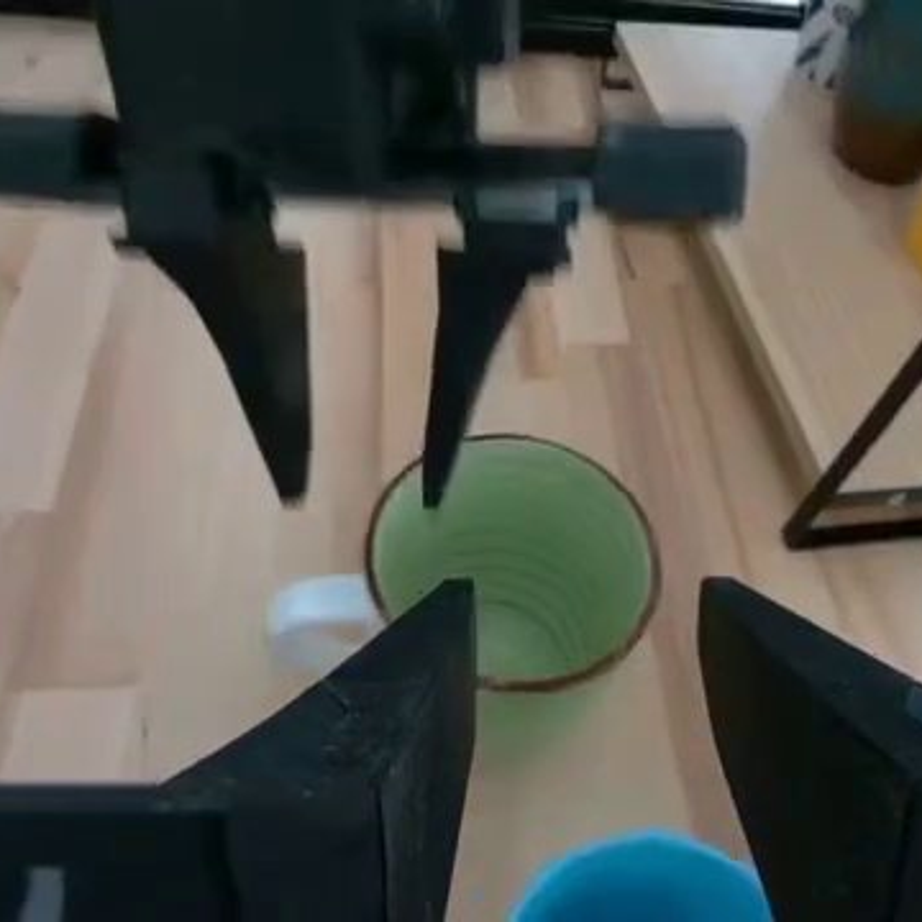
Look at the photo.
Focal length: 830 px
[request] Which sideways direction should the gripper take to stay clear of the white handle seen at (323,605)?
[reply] Right.
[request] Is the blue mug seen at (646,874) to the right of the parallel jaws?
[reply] Yes.
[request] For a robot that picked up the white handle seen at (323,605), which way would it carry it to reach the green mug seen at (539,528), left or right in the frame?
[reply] Right.
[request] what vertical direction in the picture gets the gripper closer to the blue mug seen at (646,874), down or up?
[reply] Down.
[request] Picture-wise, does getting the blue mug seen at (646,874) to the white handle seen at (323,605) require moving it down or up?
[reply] Up.
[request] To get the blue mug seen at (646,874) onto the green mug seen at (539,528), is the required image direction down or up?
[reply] Up.
